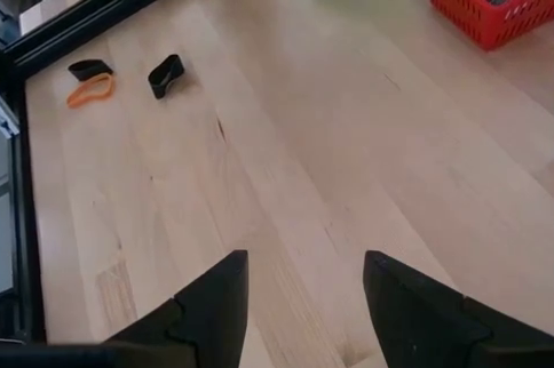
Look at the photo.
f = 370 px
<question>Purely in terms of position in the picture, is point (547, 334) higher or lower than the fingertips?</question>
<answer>Lower.</answer>
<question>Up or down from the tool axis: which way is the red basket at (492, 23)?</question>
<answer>Up.</answer>
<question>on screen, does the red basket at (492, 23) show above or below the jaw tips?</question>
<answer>Above.</answer>
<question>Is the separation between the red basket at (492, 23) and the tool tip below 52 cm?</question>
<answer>Yes.</answer>
